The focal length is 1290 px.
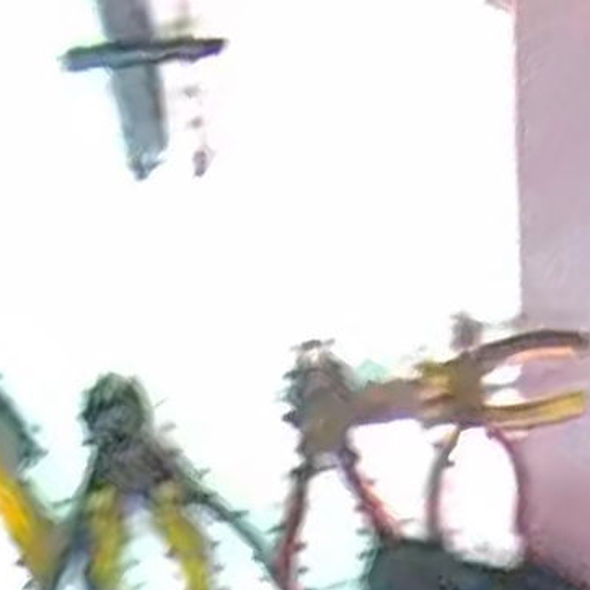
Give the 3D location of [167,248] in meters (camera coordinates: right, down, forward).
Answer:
(-0.062, -0.022, 0.641)

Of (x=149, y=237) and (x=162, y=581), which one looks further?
(x=162, y=581)

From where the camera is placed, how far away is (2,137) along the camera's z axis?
2.001 ft

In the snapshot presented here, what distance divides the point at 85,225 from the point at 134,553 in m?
0.190

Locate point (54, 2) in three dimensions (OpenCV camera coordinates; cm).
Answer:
(-10.6, -12.9, 58.9)

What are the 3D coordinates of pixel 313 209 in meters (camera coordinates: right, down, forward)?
(0.010, -0.043, 0.655)

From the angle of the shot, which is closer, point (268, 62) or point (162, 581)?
point (268, 62)

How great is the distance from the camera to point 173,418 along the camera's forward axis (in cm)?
68.0

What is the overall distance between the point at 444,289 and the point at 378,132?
3.54 inches

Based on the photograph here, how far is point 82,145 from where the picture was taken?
61.8 centimetres

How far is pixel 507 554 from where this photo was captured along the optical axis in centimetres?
73.4

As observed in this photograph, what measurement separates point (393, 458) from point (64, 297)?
21.3 cm

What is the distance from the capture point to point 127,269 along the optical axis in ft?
2.105

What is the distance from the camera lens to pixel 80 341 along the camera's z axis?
0.649 meters

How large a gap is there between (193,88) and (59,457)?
0.203m

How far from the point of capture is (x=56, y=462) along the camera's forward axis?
67.4 centimetres

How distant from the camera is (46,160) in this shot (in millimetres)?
618

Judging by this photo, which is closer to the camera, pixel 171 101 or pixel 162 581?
pixel 171 101

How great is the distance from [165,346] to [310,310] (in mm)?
76

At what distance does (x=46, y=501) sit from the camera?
0.681 m

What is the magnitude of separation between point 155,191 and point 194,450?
14.7 centimetres
